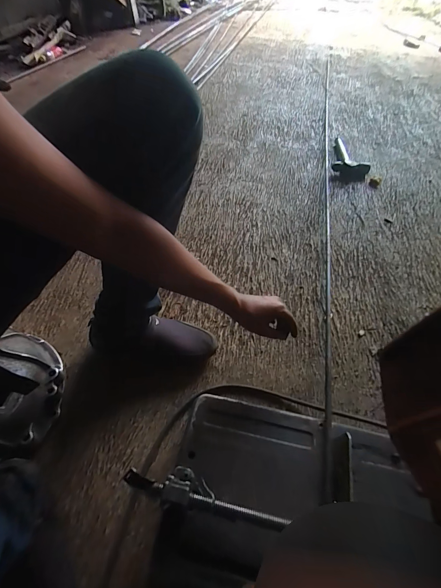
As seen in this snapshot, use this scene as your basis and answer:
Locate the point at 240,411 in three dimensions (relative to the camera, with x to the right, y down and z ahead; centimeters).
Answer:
(3.6, 21.0, 51.1)

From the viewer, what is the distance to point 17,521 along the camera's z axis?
32.9 cm

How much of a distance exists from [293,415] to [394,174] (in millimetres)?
1115

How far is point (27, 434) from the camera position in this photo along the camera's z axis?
0.50 m

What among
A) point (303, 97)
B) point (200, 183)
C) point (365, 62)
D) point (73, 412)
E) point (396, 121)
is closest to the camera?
point (73, 412)

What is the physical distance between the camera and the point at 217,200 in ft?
3.35

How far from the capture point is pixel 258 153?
1224mm

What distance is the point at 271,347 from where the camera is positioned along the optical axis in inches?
26.41

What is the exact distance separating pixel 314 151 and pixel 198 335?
104.7cm

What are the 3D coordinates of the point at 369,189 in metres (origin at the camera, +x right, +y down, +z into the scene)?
(0.562, -0.393, 1.081)

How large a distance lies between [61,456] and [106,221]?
0.45 metres

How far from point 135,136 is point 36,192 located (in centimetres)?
17.1

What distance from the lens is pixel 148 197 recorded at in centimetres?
42.8

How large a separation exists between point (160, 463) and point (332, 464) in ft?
0.97

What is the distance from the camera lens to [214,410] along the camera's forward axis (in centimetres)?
51.0

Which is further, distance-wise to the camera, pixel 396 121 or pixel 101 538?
pixel 396 121

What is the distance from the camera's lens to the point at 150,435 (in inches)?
21.30

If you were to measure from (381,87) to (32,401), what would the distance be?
7.786ft

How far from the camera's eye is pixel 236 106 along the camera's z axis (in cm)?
156.3

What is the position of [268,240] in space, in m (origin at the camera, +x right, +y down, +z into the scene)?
(0.152, -0.167, 0.901)

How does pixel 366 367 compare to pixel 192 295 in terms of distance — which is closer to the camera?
pixel 192 295

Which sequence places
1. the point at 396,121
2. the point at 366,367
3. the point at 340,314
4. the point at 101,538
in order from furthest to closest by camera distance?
the point at 396,121 → the point at 340,314 → the point at 366,367 → the point at 101,538

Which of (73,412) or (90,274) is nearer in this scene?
(73,412)
